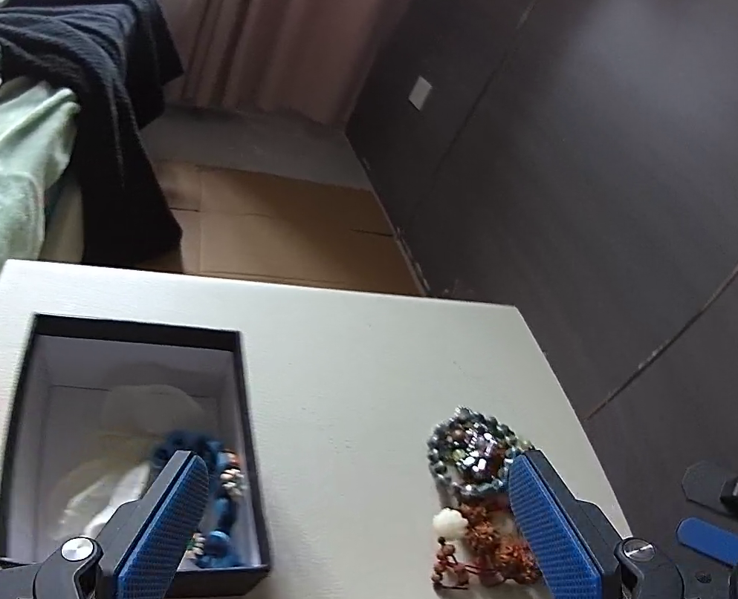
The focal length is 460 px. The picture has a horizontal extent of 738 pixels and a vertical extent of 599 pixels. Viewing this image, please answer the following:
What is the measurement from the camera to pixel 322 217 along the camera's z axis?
1265 millimetres

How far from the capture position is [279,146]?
147.5 centimetres

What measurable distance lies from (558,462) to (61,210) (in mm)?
670

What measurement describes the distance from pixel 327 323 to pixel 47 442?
204mm

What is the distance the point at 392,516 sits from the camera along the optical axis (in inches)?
9.31

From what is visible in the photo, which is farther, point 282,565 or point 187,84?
point 187,84

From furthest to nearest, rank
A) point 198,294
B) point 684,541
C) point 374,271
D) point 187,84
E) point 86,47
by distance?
point 187,84
point 374,271
point 86,47
point 198,294
point 684,541

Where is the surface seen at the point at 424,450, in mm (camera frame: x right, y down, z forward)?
(36, 96, 279)

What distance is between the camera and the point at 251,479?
0.17m

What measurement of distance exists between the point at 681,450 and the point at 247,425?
64.7cm

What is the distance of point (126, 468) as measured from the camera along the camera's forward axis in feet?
0.58

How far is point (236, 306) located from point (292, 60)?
140.7cm

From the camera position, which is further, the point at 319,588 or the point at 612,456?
the point at 612,456

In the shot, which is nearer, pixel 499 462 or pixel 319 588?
pixel 319 588

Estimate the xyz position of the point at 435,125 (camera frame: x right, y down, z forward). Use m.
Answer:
(0.187, -0.486, 1.204)

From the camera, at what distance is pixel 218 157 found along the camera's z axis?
50.90 inches

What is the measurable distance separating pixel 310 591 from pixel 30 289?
0.25 meters

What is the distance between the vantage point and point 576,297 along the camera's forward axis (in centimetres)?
76.1

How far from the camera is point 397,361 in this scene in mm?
325

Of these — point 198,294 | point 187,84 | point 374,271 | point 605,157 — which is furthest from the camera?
point 187,84

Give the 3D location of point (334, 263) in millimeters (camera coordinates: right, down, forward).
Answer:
(-85, -91, 1136)

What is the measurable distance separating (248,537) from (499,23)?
120.2cm

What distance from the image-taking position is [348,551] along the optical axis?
0.21 m
